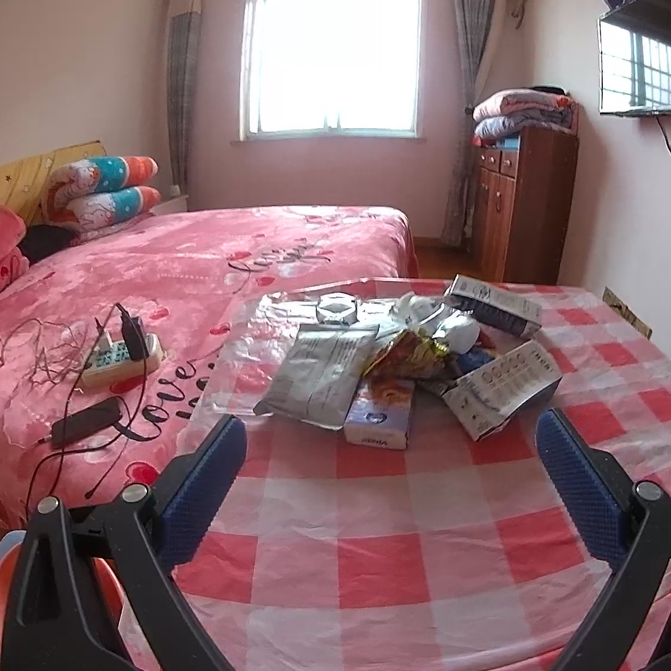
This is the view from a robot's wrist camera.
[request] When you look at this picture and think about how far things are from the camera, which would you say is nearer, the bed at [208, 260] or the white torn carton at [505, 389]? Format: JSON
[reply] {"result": "white torn carton"}
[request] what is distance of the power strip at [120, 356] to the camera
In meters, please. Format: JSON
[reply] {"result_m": 0.514}
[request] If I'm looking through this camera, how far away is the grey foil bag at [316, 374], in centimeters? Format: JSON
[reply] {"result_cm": 33.7}
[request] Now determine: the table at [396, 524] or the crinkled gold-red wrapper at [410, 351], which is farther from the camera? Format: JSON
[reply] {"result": "crinkled gold-red wrapper"}
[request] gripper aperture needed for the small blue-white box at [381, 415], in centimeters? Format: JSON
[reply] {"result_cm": 5.3}
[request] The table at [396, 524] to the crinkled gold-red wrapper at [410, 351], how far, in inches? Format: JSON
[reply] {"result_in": 6.2}
